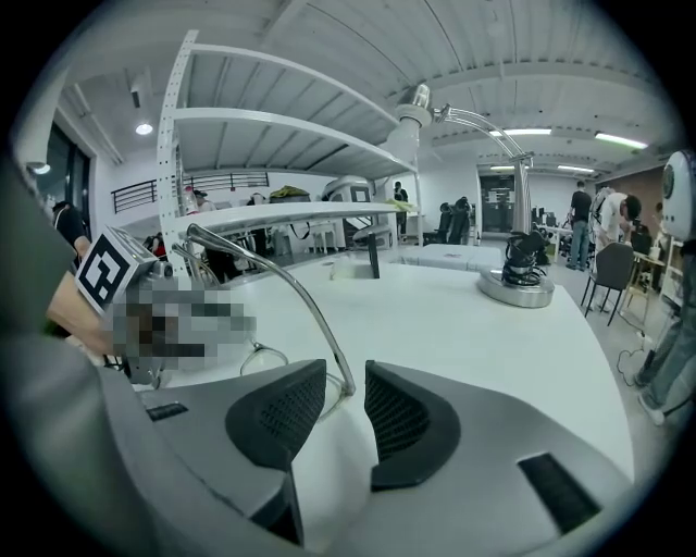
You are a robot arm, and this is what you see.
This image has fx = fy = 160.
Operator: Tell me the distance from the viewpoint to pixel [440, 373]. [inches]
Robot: Somewhere near 5 inches.
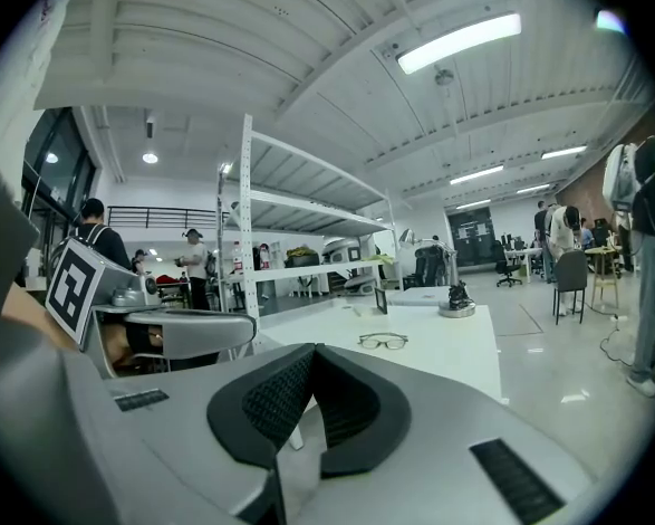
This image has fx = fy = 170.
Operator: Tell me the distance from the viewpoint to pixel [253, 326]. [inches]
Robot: Somewhere near 5 inches.
